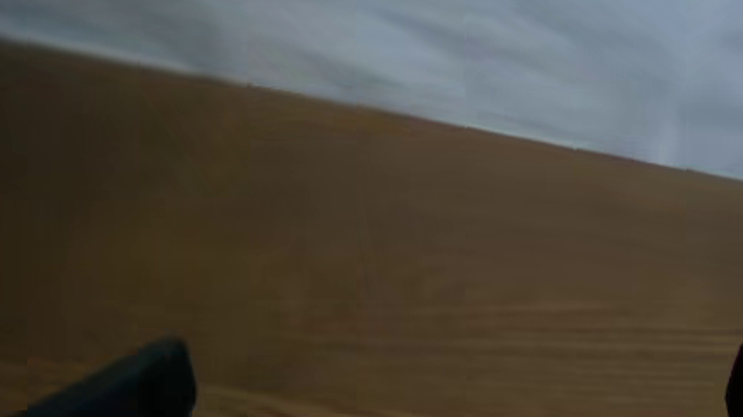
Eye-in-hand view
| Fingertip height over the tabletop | 21.7 centimetres |
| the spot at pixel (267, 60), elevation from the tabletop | 3.3 centimetres |
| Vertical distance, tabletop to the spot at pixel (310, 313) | 0.0 centimetres |
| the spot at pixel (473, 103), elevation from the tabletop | 2.9 centimetres |
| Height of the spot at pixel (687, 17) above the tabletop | 17.5 centimetres |
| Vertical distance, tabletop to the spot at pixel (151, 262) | 0.0 centimetres |
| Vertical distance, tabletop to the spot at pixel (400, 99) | 1.7 centimetres |
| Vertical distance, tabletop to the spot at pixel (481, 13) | 13.4 centimetres |
